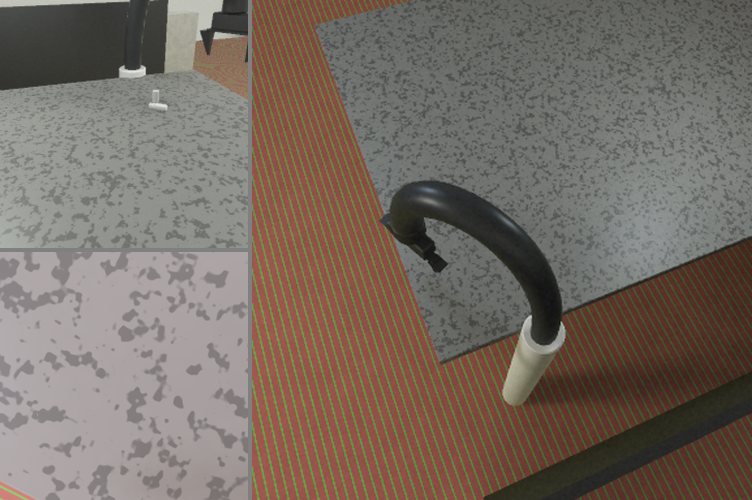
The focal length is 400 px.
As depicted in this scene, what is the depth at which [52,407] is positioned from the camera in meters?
0.23

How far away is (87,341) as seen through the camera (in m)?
0.23

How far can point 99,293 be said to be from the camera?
8.94 inches

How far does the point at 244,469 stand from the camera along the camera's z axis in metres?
0.23

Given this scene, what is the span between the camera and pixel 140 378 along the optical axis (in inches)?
8.97

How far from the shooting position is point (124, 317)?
0.747ft

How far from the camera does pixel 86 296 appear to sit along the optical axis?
227mm

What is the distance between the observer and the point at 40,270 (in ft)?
0.74

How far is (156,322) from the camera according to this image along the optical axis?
228 mm
